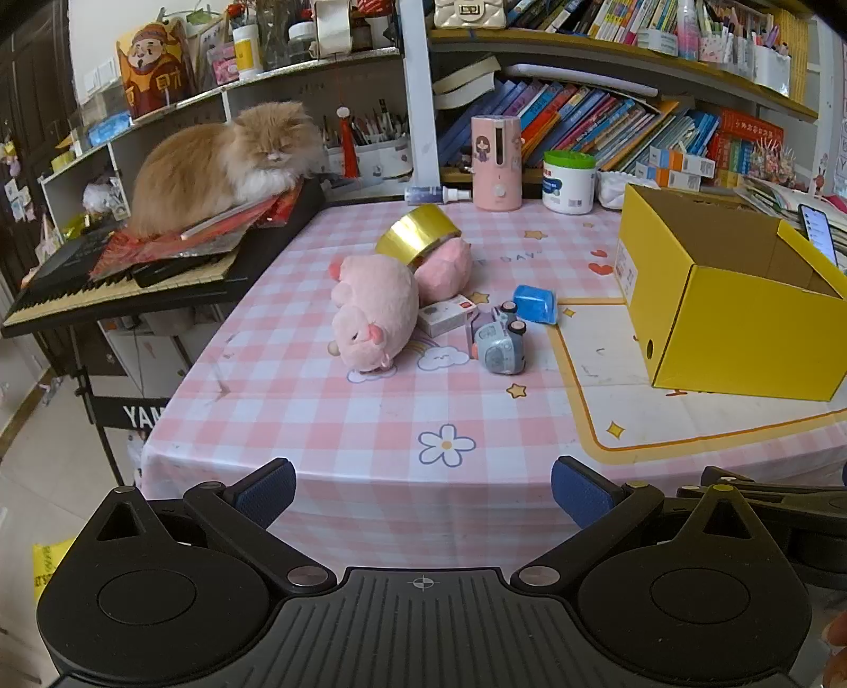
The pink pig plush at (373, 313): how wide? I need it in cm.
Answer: 7.1 cm
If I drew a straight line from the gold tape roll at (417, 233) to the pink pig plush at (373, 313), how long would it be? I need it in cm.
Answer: 12.9 cm
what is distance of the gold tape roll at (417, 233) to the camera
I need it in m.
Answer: 0.400 m
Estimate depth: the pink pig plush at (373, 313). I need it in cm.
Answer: 32.1 cm
